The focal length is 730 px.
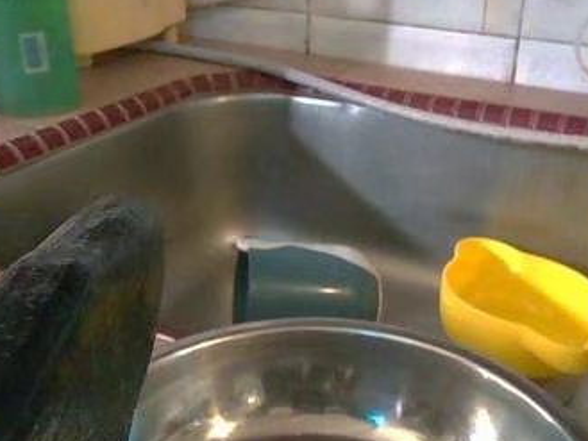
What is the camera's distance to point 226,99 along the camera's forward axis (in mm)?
599

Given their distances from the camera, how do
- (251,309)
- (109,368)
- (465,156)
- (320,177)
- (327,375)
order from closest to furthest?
(109,368), (327,375), (251,309), (465,156), (320,177)

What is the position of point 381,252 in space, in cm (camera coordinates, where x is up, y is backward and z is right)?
(-2.7, -60.3, 7.4)

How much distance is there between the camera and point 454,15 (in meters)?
0.596

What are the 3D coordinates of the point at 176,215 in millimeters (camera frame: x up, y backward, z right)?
(5, -596, -96)

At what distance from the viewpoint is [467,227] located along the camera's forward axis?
0.561m

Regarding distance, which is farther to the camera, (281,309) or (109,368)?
(281,309)

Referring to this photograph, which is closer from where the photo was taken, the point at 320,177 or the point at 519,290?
the point at 519,290

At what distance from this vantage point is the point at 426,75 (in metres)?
0.612

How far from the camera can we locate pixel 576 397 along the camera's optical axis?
45.6 centimetres

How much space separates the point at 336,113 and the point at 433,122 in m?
0.088

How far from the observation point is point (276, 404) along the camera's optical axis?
0.225 m

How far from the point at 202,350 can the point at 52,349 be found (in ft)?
0.520

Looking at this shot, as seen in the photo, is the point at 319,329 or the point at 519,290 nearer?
the point at 319,329

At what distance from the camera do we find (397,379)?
8.72 inches

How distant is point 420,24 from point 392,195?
155mm

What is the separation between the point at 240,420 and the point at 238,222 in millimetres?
412

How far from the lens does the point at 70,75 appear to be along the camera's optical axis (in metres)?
0.517

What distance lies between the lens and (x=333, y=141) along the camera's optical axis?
594mm

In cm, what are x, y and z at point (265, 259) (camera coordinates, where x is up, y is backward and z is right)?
(-2.6, -48.8, -1.9)

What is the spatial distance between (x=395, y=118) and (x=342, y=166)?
68mm

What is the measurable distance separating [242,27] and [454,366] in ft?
1.805

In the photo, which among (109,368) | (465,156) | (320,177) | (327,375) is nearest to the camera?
(109,368)
